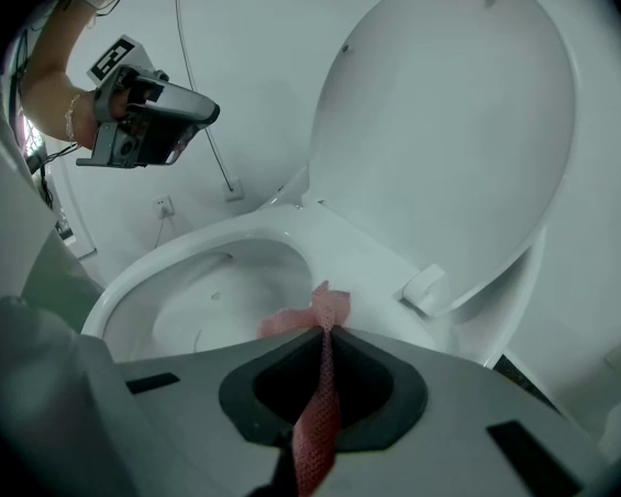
the pink cloth seen at column 310, row 316 distance from lens:
11.8 cm.
real distance the pink cloth seen at column 310, row 316 to the point at column 380, row 208:
15.1 cm.
depth to the point at column 190, row 186:
66.2 cm.
the point at column 339, row 232 depth estimate:
21.7 cm.
the point at column 274, row 346 distance from lens:
7.9 cm.
deeper object, the point at column 380, row 208 vs the point at column 459, row 260:
The point at column 380, row 208.
spatial distance the point at column 274, row 346 to the point at column 413, row 269:
13.1 cm.
the point at column 278, row 229 depth (from camera):
27.0 cm.
